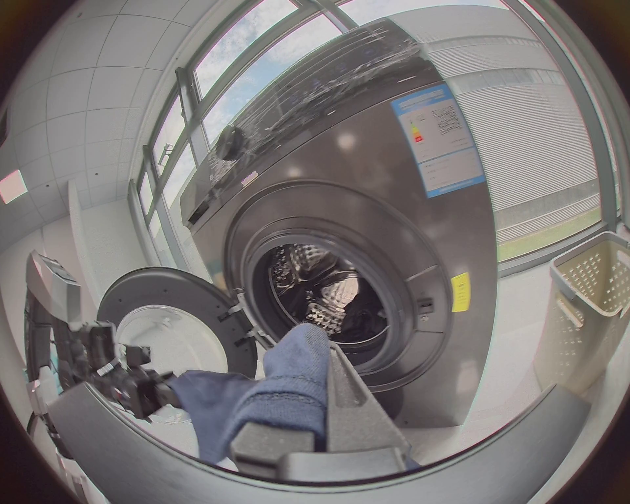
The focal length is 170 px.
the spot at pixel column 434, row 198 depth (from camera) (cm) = 15.0
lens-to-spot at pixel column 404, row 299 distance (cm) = 20.9
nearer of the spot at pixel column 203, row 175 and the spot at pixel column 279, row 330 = spot at pixel column 203, row 175
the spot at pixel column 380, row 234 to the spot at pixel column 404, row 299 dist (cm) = 9.6
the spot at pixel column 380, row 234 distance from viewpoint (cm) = 19.7
